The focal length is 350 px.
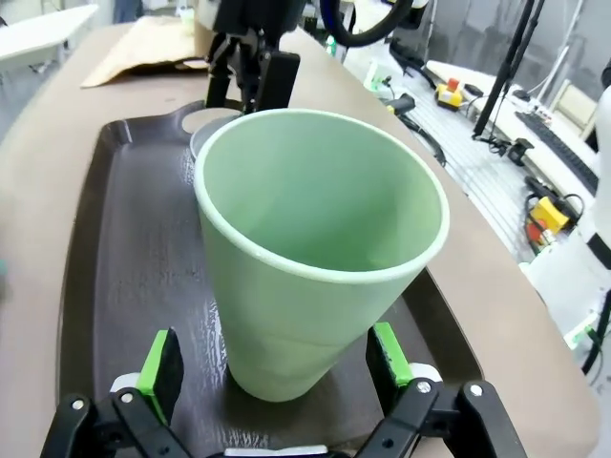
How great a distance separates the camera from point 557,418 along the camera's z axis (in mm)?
223

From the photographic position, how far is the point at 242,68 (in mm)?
286

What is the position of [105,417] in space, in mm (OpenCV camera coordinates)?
(-57, 54, 82)

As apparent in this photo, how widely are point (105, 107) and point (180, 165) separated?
0.21 m

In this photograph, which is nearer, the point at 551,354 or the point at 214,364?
the point at 214,364

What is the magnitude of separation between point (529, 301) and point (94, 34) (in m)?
1.06

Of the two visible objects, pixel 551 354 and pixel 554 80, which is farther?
pixel 554 80

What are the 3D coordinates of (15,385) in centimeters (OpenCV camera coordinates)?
(-20.8, 10.9, 17.5)

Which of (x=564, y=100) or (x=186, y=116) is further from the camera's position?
(x=564, y=100)

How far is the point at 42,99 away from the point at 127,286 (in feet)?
1.45

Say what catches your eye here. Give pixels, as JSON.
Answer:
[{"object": "cup", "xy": [320, 259]}]

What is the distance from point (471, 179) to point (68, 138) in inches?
30.96

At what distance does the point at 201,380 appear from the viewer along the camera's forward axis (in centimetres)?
21.4

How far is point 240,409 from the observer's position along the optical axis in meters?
0.20

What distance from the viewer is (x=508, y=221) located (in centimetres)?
64.4

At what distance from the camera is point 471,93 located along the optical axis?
989mm

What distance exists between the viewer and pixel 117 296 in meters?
0.24

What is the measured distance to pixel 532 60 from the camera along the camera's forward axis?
7.955 ft
